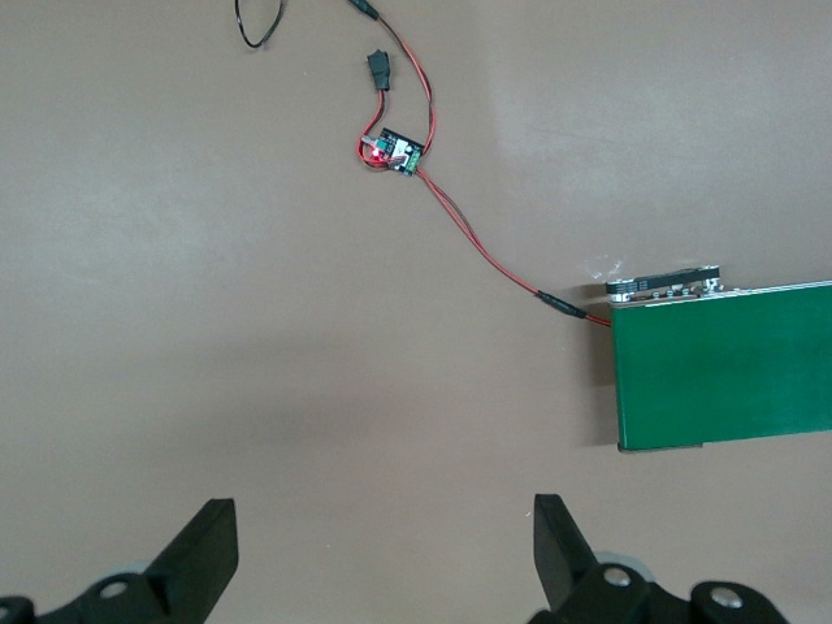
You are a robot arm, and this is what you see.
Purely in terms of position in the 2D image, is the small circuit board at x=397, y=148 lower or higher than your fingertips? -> higher
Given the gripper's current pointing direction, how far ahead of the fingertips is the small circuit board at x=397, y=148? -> 0.392 metres
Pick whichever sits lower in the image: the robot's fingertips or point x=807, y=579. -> point x=807, y=579
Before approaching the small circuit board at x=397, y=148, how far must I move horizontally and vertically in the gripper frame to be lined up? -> left: 0.015 metres, up: 0.209 metres
